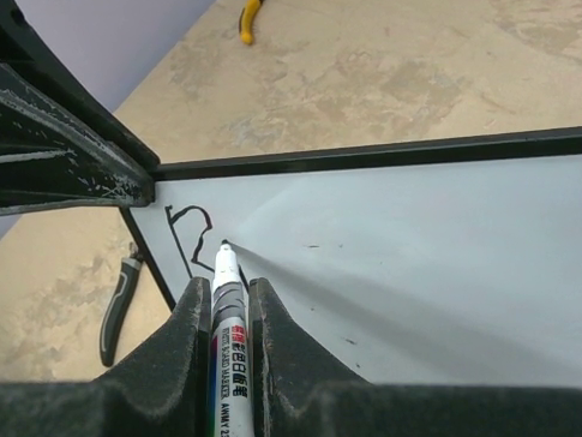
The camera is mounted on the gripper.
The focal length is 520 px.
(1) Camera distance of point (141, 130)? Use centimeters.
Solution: Approx. 59.5 cm
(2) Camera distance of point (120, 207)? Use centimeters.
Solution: Approx. 20.1 cm
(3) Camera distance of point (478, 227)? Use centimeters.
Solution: Approx. 15.7 cm
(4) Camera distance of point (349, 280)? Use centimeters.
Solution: Approx. 18.8 cm
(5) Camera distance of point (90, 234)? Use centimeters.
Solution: Approx. 53.2 cm
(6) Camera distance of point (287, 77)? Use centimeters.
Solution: Approx. 53.1 cm
